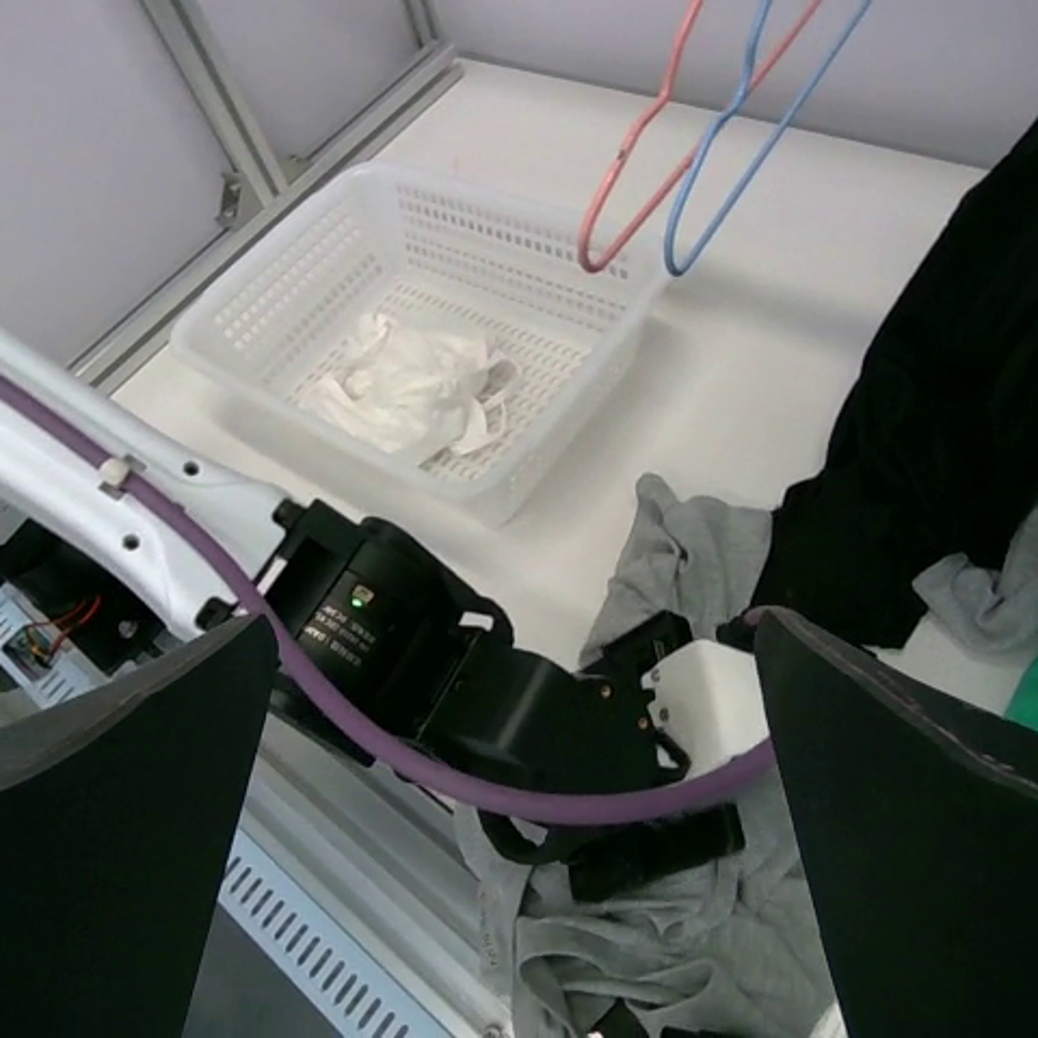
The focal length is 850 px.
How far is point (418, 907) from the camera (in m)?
0.498
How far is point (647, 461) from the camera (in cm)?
64.4
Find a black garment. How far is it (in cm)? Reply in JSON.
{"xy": [961, 409], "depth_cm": 53.8}
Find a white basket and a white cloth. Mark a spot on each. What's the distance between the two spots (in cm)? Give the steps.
White basket: pixel (403, 243), depth ≈ 79.2 cm
White cloth: pixel (418, 390), depth ≈ 65.0 cm
Offset in the image plane ≈ 16.5 cm
Depth offset = 79.2 − 65.0 = 14.2 cm
Total distance = √(offset in the image plane² + depth offset²) = √(16.5² + 14.2²) = 21.8 cm
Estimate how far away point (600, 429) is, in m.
0.671
